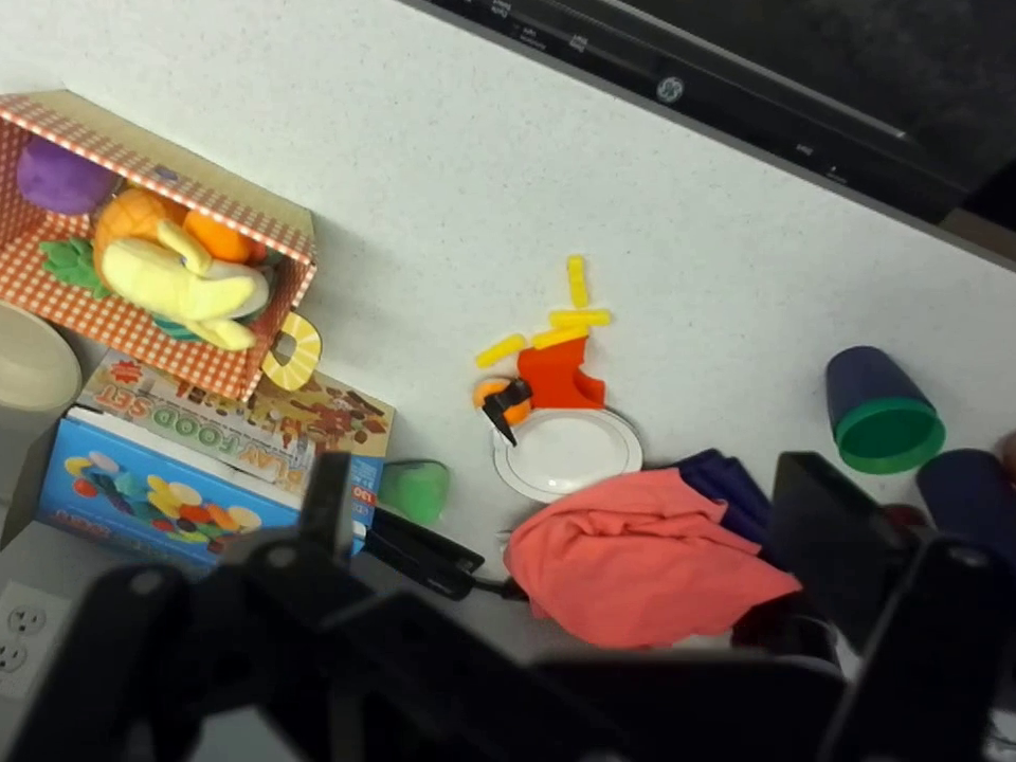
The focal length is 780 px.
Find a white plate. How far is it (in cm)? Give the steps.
Position in the image: (578, 448)
Edges: (499, 472), (628, 425)
Span in pixels = √((628 − 499)² + (472 − 425)²) = 137 px
True span ≈ 14.7 cm
Distance = focal length × true span / span in pixels = 780 × 14.7 / 137 = 83.7 cm
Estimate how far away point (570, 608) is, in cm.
91.2
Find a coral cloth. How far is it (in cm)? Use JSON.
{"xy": [630, 567], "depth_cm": 87.0}
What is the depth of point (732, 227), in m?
0.638
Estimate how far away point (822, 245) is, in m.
0.638
